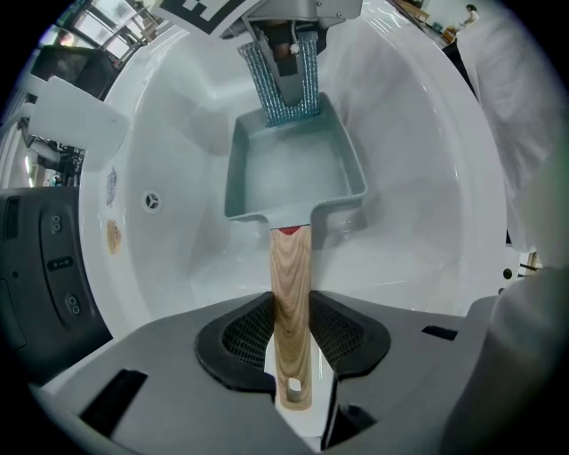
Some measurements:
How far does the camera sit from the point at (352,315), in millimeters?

~66 millimeters

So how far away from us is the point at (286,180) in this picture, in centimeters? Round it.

~17 centimeters

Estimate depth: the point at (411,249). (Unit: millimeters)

~117 millimeters

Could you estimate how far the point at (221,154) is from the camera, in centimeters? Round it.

~21 centimeters

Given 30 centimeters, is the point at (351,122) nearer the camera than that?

Yes

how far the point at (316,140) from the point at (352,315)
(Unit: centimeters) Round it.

~21 centimeters

